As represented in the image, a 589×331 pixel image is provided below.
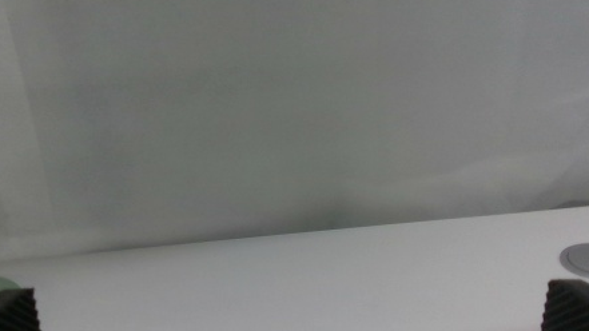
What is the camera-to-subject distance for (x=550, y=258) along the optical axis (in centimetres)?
52.6

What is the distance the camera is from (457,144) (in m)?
0.624

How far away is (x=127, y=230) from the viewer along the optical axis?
2.071 ft

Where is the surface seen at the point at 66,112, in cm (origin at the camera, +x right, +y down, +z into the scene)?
(-22.3, -5.2, 58.1)

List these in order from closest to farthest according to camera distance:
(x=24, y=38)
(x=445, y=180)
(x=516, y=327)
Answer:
(x=516, y=327), (x=24, y=38), (x=445, y=180)

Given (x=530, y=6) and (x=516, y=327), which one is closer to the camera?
(x=516, y=327)

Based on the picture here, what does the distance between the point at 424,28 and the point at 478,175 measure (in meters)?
0.167

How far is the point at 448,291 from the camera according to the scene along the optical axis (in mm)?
495

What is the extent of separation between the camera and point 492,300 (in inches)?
18.76

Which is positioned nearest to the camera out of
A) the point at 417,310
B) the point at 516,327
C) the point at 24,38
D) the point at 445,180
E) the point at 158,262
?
the point at 516,327

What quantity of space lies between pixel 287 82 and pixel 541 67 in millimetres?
247

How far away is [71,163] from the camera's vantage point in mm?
600

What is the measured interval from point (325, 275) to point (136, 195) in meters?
0.217

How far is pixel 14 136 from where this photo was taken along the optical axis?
0.587 metres

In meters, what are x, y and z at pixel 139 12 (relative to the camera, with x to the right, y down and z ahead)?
(-0.143, -0.141, 0.551)

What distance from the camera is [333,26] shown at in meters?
0.569

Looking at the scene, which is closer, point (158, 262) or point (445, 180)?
point (158, 262)

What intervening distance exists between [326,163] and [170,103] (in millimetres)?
169

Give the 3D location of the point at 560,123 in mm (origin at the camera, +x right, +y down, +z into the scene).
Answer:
(267, -42, 627)

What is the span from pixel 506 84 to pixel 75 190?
17.53 inches

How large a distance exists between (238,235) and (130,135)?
156mm

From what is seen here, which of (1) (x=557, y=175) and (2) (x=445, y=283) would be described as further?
(1) (x=557, y=175)

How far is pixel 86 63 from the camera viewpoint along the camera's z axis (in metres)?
0.564
